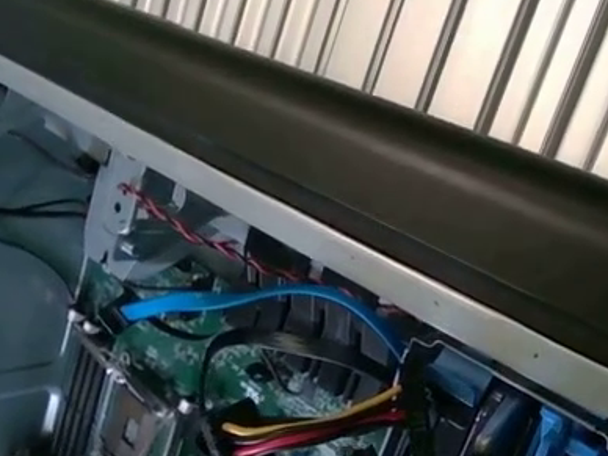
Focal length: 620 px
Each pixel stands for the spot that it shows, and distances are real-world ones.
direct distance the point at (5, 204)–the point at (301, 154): 31 centimetres
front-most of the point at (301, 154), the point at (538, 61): the point at (301, 154)
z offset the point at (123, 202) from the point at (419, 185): 18 centimetres
